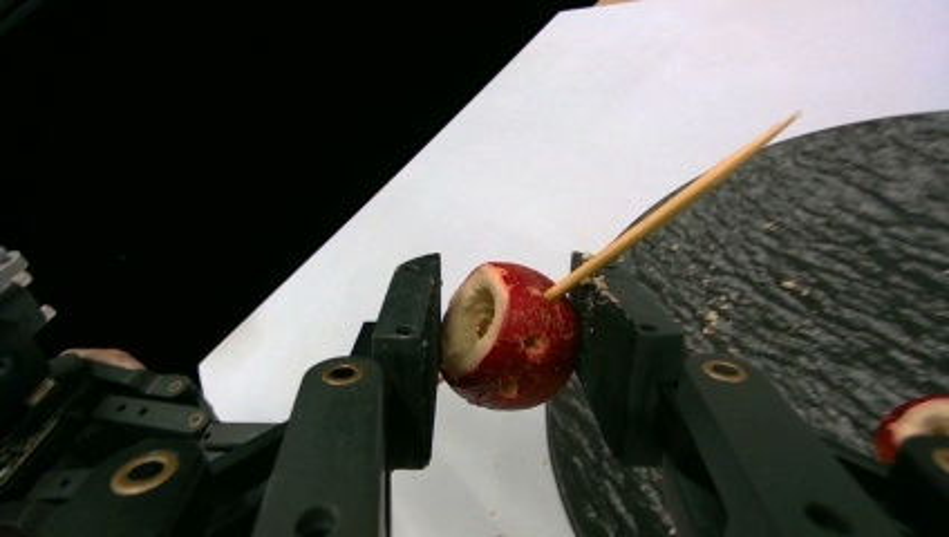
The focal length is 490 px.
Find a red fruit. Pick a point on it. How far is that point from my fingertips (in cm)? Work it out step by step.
Where the fingertips would meet: at (512, 296), depth ≈ 11.2 cm
Red fruit: at (509, 330), depth ≈ 8.7 cm
Ahead = object depth - fingertip depth = 8.7 - 11.2 = -2.5 cm
Right of the fingertips ≈ -0.2 cm
Down from the fingertips ≈ 0.5 cm
Straight-line distance = √(ahead² + right² + down²) = √((-2.5)² + (-0.2)² + 0.5²) = 2.6 cm
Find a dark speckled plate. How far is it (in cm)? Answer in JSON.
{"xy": [795, 269], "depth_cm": 18.1}
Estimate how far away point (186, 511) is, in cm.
5.3
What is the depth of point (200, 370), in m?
0.456
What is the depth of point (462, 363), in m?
0.091
